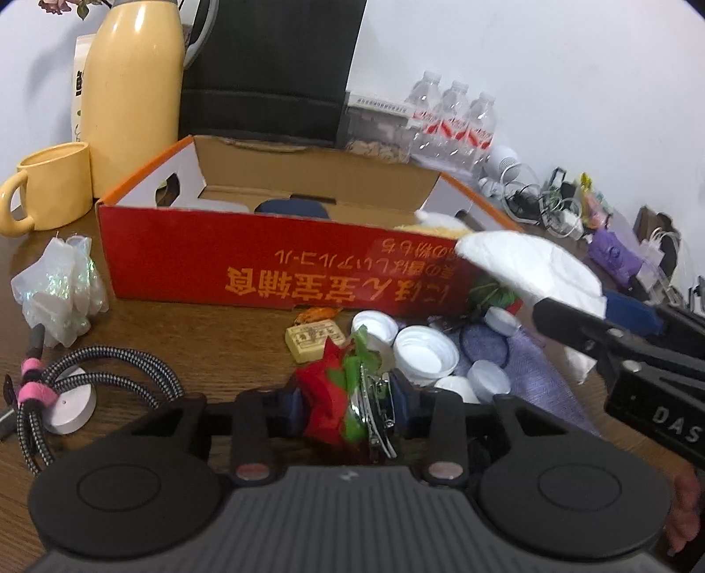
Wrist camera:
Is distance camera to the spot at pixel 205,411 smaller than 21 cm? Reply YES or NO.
YES.
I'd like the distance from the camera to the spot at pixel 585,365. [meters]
0.13 m or so.
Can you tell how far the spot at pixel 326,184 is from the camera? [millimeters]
It's about 397 mm away.
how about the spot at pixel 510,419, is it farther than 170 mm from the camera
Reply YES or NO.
NO.
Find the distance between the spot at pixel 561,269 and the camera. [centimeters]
I'd estimate 17 cm.
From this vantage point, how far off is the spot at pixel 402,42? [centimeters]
Somewhere near 47 cm.
